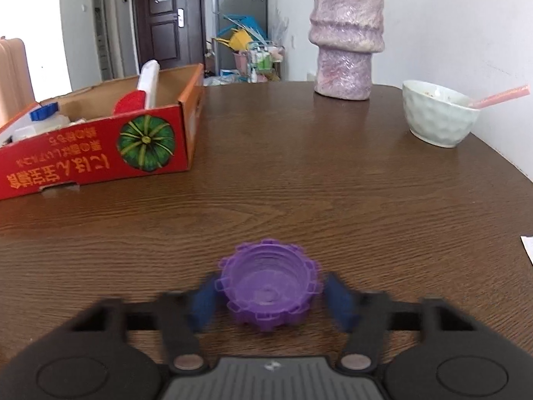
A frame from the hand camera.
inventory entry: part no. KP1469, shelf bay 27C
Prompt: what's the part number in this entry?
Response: KP1469

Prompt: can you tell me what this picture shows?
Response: a gripper reaches over a dark wooden table toward a purple cap, with an open red box, a white bowl and a wrapped column-like object further back.

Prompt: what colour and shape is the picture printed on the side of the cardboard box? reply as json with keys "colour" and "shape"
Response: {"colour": "green", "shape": "round"}

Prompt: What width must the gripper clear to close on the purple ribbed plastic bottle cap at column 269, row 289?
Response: 4.7 cm

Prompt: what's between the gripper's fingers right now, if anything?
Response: a purple ribbed plastic cap is between the fingertips.

